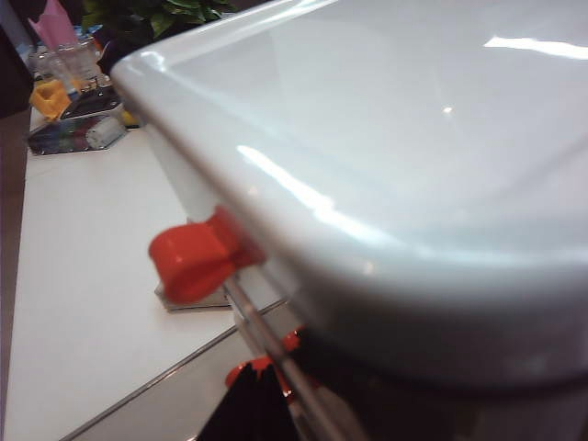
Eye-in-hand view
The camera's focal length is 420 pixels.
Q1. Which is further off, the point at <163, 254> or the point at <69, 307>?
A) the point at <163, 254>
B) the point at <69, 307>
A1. B

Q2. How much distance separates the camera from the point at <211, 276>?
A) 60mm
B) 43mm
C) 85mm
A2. C

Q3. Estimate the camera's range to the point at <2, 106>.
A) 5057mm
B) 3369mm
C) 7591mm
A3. B

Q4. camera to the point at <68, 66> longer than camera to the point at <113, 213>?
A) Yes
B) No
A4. A

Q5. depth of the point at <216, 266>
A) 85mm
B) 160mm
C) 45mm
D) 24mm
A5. A

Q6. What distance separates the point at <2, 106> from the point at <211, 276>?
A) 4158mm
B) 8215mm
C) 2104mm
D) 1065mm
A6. A

